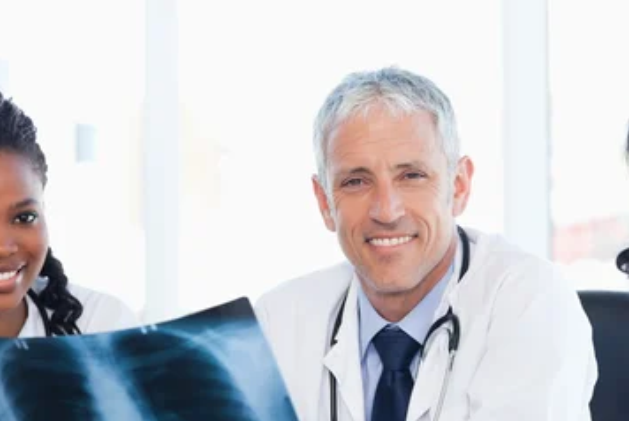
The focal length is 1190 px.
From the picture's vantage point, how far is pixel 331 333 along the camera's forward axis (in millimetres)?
1984

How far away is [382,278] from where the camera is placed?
6.08 feet

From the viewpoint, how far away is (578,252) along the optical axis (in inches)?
139

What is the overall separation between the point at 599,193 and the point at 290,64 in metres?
1.14

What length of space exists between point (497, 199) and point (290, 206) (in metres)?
0.74

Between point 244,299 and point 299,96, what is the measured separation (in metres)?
2.67

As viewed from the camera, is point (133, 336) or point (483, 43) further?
point (483, 43)

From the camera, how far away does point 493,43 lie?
364 cm

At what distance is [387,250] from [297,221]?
216 centimetres

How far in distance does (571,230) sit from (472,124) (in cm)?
44

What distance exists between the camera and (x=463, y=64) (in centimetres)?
370

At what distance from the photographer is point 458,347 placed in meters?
1.82

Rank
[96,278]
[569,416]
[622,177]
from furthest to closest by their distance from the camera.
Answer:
[96,278] → [622,177] → [569,416]

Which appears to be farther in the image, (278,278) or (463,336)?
(278,278)

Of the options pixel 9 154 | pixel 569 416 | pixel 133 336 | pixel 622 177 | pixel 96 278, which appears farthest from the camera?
pixel 96 278

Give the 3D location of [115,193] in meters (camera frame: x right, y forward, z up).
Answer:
(-0.69, 4.20, 0.06)

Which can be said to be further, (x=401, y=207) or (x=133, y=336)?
(x=401, y=207)

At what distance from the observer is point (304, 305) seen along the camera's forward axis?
208 cm

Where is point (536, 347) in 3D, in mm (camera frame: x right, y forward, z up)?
(326, 1735, -202)

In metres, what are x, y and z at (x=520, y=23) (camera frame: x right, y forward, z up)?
(0.61, 3.53, 0.55)

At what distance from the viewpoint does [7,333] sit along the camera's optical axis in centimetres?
210

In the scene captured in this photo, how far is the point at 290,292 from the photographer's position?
2117 mm

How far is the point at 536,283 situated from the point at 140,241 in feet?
8.19
